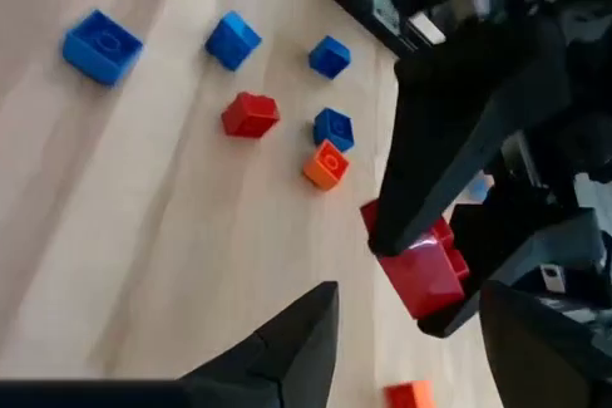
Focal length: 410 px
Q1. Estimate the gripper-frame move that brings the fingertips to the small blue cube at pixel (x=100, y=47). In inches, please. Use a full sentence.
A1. The fingertips will meet the small blue cube at pixel (x=100, y=47) after a gripper-frame move of 6.7 inches left, 2.8 inches up and 6.7 inches forward.

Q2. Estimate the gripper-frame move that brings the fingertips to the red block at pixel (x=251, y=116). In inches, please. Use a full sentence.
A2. The fingertips will meet the red block at pixel (x=251, y=116) after a gripper-frame move of 3.8 inches left, 1.0 inches up and 8.4 inches forward.

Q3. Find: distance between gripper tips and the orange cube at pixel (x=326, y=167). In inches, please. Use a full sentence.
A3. The gap from the gripper tips to the orange cube at pixel (x=326, y=167) is around 10.2 inches.

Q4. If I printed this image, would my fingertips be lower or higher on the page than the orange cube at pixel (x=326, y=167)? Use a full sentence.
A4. In the image, the fingertips appear lower than the orange cube at pixel (x=326, y=167).

